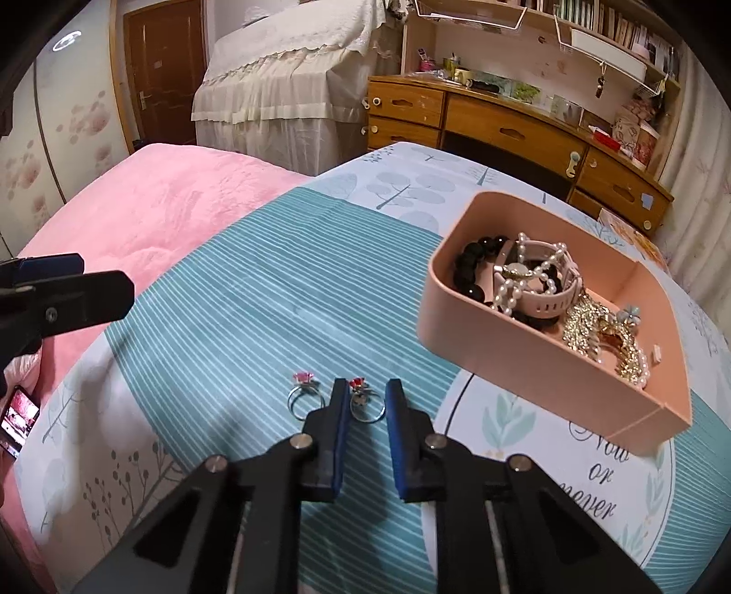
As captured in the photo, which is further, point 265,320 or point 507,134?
point 507,134

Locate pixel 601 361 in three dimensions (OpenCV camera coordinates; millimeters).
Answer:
(144, 28, 125)

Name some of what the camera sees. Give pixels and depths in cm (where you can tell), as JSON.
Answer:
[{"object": "tablecloth", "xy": [541, 434], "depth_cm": 11.5}, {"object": "pink tray", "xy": [525, 365], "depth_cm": 11.3}, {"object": "books", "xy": [616, 27]}]

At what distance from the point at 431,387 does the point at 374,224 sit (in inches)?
5.58

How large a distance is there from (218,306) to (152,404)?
3.02 inches

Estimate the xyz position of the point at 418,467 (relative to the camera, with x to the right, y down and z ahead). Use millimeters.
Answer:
(15, 44, 71)

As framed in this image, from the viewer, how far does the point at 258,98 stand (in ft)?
3.41

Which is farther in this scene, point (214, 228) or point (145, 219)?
point (145, 219)

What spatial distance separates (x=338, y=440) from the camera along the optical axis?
8.2 cm

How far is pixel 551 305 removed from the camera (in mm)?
132

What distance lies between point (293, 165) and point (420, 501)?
1494mm

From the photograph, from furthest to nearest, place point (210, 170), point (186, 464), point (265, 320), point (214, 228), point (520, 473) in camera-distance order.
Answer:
point (210, 170) > point (214, 228) > point (265, 320) > point (186, 464) > point (520, 473)

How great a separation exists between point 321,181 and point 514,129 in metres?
0.80

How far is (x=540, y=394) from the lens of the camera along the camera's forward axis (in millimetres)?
119

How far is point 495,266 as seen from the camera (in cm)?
15.6

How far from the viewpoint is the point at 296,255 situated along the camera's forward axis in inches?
7.66

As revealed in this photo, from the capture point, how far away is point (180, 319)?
158 millimetres

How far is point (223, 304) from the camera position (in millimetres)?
166
